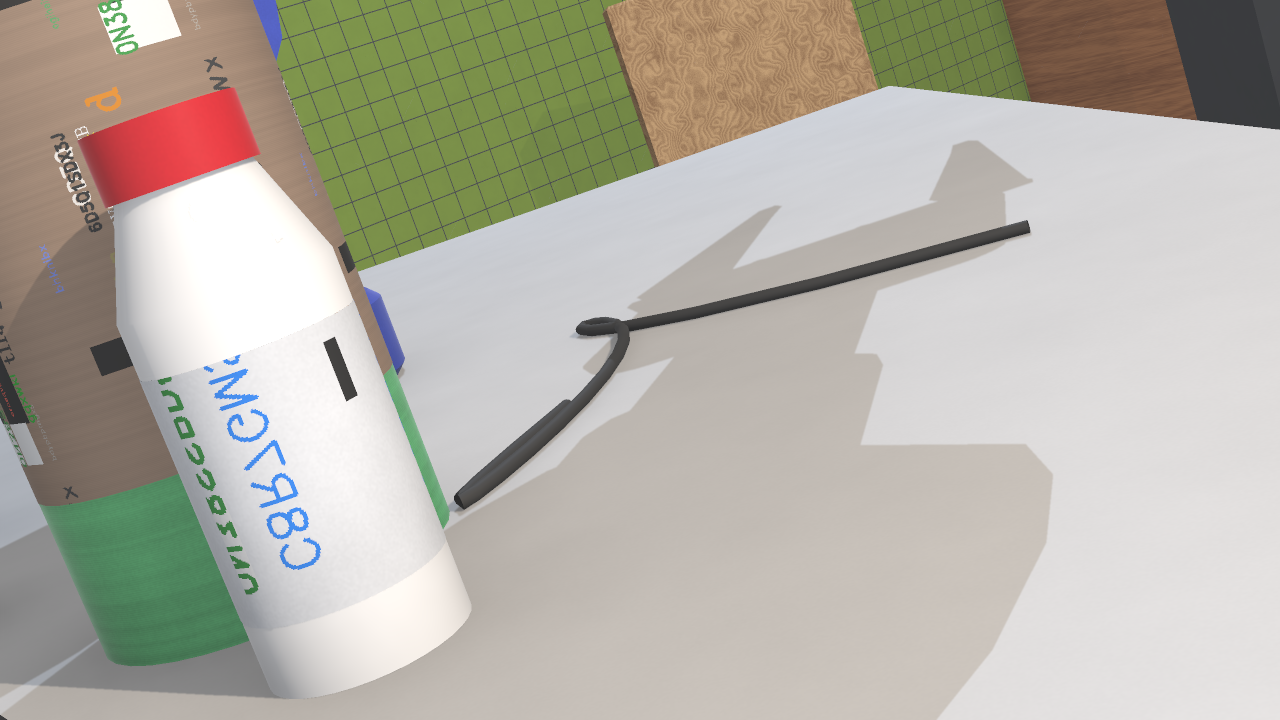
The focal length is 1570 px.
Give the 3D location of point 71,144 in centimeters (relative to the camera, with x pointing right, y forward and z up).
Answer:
(-11.6, 31.9, 4.4)

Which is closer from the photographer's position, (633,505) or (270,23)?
(633,505)

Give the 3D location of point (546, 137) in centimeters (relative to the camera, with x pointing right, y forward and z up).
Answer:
(-20.2, 337.8, 48.0)

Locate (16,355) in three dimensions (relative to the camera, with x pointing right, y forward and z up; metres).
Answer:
(-0.133, 0.333, 0.001)

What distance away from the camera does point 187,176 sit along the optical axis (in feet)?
0.911

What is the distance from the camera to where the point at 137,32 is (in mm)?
323

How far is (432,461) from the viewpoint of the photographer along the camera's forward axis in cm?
44.8

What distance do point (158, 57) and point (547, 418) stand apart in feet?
0.505

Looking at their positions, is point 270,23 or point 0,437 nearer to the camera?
point 270,23

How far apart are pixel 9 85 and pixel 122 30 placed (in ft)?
0.082

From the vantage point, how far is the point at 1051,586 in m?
0.231

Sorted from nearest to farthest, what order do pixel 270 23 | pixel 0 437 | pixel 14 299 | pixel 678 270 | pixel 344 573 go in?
1. pixel 344 573
2. pixel 14 299
3. pixel 270 23
4. pixel 678 270
5. pixel 0 437

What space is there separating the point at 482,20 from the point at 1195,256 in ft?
9.939

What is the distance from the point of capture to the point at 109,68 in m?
0.320

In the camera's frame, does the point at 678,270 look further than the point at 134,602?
Yes

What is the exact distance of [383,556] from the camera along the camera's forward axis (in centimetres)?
29.0

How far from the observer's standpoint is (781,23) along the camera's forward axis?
2.434 meters

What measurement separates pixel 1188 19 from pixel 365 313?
8.786 feet

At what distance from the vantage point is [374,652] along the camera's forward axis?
290mm

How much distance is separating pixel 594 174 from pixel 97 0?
3.144m

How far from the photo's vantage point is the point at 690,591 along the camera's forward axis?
0.917 ft

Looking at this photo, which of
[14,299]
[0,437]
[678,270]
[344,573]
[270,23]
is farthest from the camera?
[0,437]

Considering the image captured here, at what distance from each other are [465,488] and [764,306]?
0.147 meters
